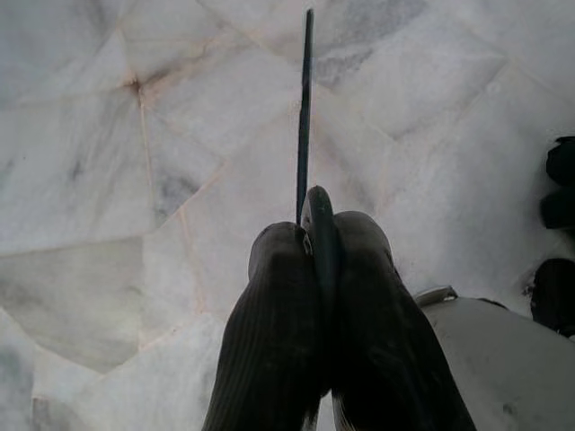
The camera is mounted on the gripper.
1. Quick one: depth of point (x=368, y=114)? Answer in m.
0.690 m
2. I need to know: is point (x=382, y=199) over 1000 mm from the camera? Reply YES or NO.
NO
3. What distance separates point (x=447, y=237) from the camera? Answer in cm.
64.8 cm
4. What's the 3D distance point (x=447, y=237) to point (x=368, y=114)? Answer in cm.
27.0 cm
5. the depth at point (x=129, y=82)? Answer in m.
0.772 m
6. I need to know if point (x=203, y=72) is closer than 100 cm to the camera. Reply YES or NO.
YES
